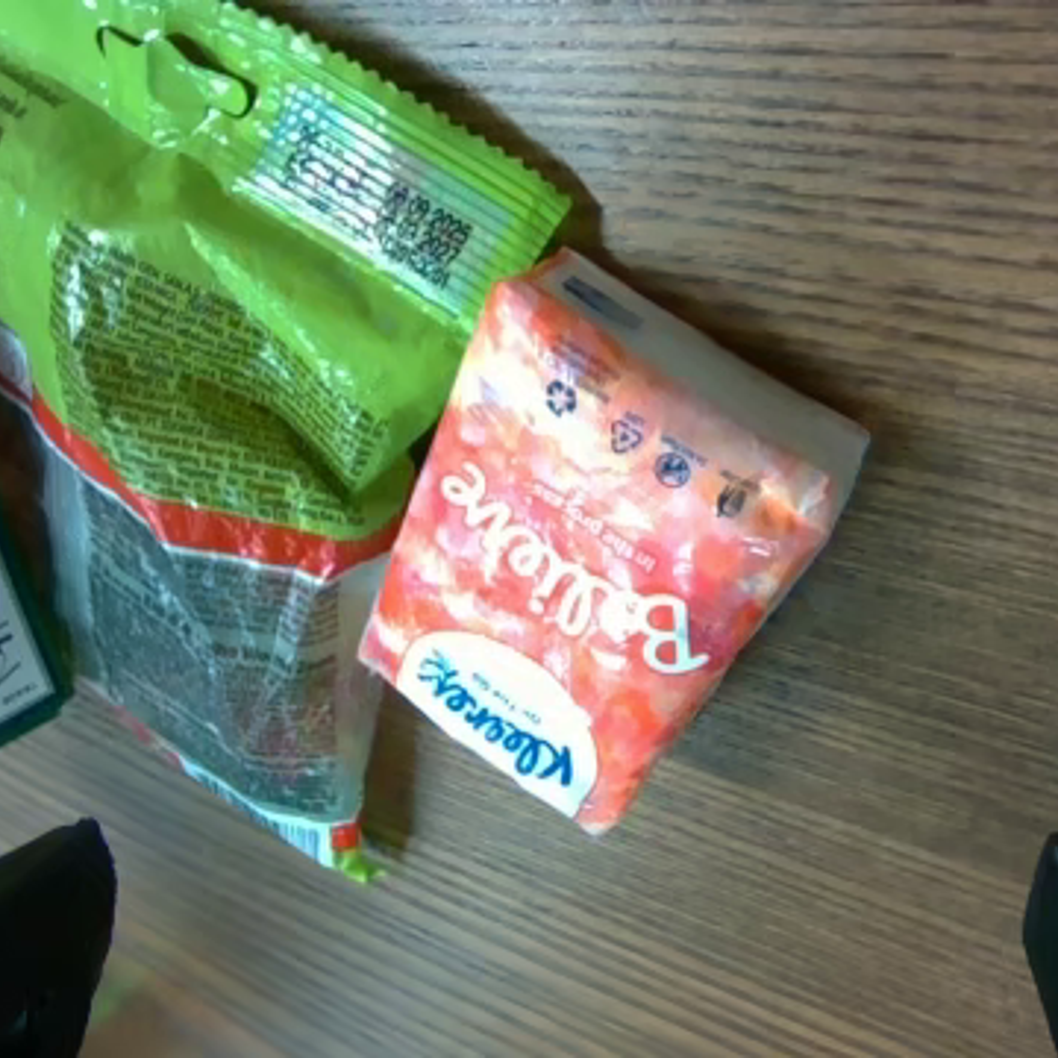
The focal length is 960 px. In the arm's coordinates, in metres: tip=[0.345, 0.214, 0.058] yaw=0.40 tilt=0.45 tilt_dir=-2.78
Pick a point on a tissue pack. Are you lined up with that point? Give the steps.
Tissue pack: pixel (595, 545)
Spot straight below the gripper: (709, 666)
Gap right in the image ≈ -0.017 m
Gap up in the image ≈ 0.016 m
Image right, in the arm's axes = (cos(yaw), sin(yaw)) = (cos(0.40), sin(0.40)) = (0.921, 0.389)
Image up, in the arm's axes = (-sin(yaw), cos(yaw)) = (-0.389, 0.921)
Move = gap right · image right + gap up · image up = -0.017 · (0.921, 0.389) + 0.016 · (-0.389, 0.921) = (-0.022, 0.008) m
New position = tip + move = (0.345, 0.214) + (-0.022, 0.008) = (0.323, 0.222) m
Distance to move = √((-0.022)² + 0.008²) = 0.023 m
Lined up (within 0.02 m)? 0.023 ≥ 0.02, so no
